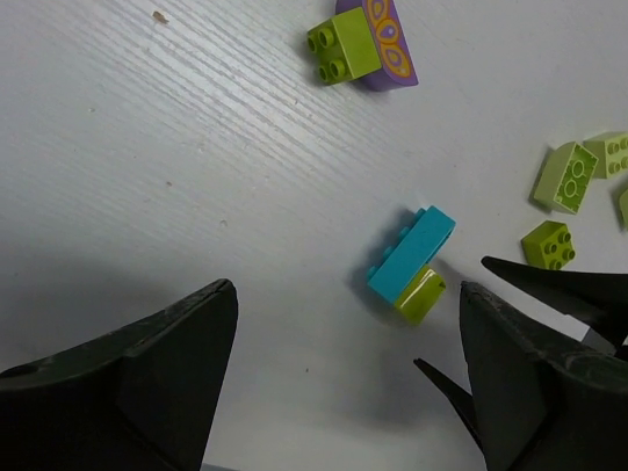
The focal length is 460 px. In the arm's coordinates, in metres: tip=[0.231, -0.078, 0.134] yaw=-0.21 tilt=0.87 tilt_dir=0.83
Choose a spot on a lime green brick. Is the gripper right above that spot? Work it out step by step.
Lime green brick: pixel (344, 46)
Spot straight below the gripper: (241, 238)
Error right in the image ≈ 0.046 m
Error up in the image ≈ 0.100 m
Image right, in the arm's axes = (cos(yaw), sin(yaw)) = (cos(-0.21), sin(-0.21)) = (0.978, -0.208)
Image up, in the arm's axes = (-sin(yaw), cos(yaw)) = (0.208, 0.978)
Move = error right × image right + error up × image up = 0.046 × (0.978, -0.208) + 0.100 × (0.208, 0.978) = (0.066, 0.088) m
Goal = tip + move = (0.231, -0.078) + (0.066, 0.088) = (0.297, 0.010) m
Length of the move = √(0.066² + 0.088²) = 0.110 m
Lined up (within 0.02 m)? 0.110 ≥ 0.02, so no
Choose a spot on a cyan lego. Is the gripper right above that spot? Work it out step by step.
Cyan lego: pixel (421, 240)
Spot straight below the gripper: (241, 238)
Error right in the image ≈ 0.098 m
Error up in the image ≈ -0.005 m
Image right, in the arm's axes = (cos(yaw), sin(yaw)) = (cos(-0.21), sin(-0.21)) = (0.978, -0.208)
Image up, in the arm's axes = (-sin(yaw), cos(yaw)) = (0.208, 0.978)
Move = error right × image right + error up × image up = 0.098 × (0.978, -0.208) + (-0.005) × (0.208, 0.978) = (0.095, -0.025) m
Goal = tip + move = (0.231, -0.078) + (0.095, -0.025) = (0.326, -0.103) m
Length of the move = √(0.095² + (-0.025)²) = 0.098 m
Lined up (within 0.02 m)? 0.098 ≥ 0.02, so no
